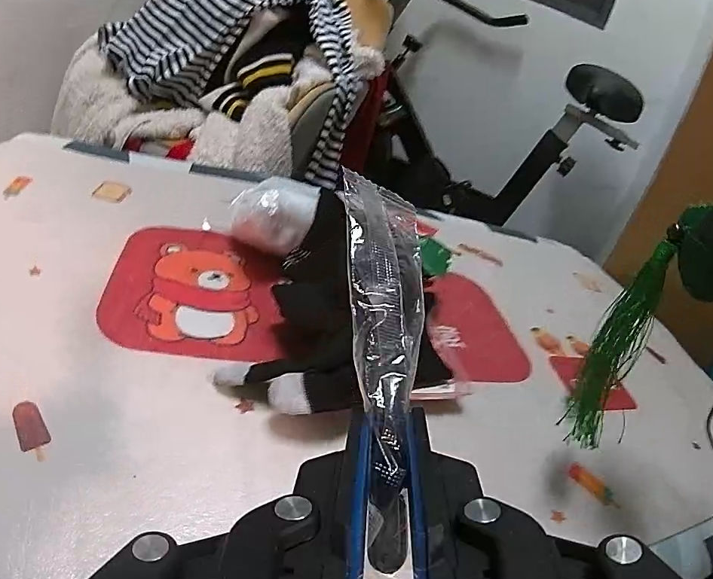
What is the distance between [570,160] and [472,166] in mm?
425

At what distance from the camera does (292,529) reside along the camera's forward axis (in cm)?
7.3

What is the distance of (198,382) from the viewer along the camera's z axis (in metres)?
0.292

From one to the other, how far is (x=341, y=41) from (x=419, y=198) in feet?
1.455

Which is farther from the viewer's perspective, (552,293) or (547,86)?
(547,86)

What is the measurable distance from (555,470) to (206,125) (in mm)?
769

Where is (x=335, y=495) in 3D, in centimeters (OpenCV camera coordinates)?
(-0.4, 4.1, 8.6)

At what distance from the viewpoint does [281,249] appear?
407mm

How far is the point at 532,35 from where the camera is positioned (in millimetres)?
1188

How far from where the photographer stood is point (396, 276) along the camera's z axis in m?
0.128

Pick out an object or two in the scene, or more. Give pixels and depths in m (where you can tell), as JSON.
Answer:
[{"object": "crumpled clear bag", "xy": [270, 214]}, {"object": "clear plastic wrapper", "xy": [379, 281]}, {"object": "exercise bike", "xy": [532, 175], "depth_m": 1.082}]

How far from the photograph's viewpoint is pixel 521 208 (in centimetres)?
137.8

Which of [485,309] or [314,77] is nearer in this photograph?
[485,309]

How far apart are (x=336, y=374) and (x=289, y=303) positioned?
0.071 meters

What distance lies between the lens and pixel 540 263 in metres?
0.658

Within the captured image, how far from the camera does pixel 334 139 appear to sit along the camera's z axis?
837mm

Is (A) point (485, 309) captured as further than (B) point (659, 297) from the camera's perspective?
Yes

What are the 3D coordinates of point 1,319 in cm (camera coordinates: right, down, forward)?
(-26.3, 2.0, 26.8)
